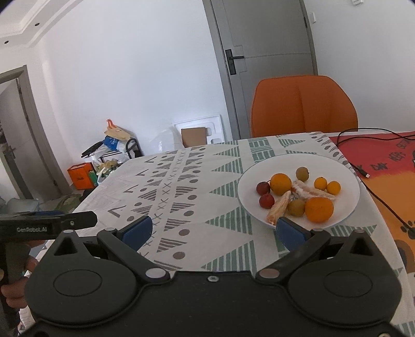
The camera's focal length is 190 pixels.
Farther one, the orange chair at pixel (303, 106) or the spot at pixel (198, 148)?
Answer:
the orange chair at pixel (303, 106)
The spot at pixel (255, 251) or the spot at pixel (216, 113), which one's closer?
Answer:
the spot at pixel (255, 251)
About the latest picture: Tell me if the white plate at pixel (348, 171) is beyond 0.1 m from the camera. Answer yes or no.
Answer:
yes
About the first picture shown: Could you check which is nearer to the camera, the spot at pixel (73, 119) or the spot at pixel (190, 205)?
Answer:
the spot at pixel (190, 205)
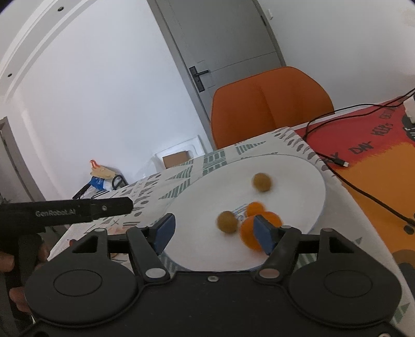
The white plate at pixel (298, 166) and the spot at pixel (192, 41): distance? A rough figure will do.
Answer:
1.59 m
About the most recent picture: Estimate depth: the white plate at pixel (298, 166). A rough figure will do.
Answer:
0.23 m
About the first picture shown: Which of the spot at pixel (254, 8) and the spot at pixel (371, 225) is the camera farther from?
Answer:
the spot at pixel (254, 8)
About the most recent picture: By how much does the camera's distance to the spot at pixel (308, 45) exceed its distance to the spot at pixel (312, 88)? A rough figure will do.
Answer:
0.29 m
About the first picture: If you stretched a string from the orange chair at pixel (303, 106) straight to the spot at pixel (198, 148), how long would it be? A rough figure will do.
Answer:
0.50 m
